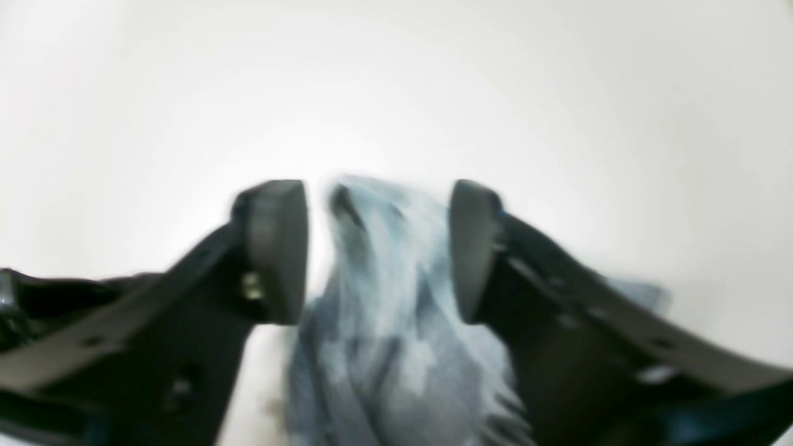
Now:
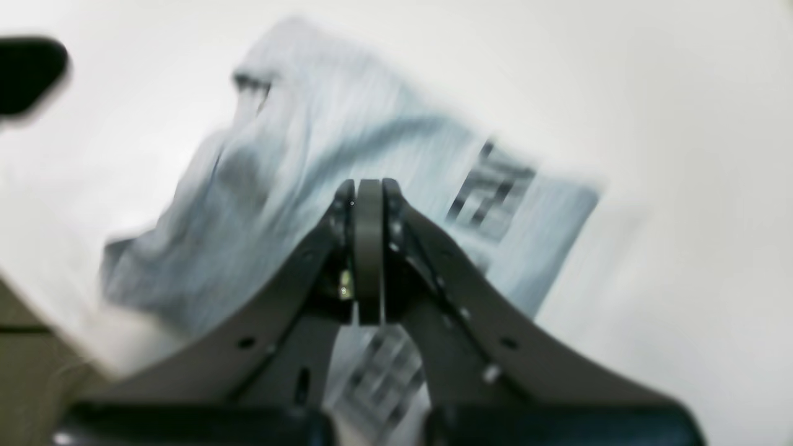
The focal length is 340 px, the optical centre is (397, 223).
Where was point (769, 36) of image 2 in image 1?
[765, 130]
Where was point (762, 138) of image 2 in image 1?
[780, 223]
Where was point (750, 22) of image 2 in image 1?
[744, 121]
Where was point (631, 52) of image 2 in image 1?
[643, 169]
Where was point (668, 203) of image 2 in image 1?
[707, 295]
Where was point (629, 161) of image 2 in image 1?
[663, 264]
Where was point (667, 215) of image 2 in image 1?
[709, 306]
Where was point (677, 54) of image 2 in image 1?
[684, 163]
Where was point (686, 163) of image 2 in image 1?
[715, 257]
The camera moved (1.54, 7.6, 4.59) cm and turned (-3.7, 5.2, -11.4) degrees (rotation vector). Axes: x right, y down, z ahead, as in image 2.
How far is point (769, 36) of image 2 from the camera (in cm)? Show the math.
Match in image 1: (765, 130)
Lens distortion: too large to triangulate
Depth by eye ~ 18.4 cm
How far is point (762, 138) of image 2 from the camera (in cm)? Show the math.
Match in image 1: (780, 223)
Lens distortion: too large to triangulate
Depth by eye ~ 17.9 cm
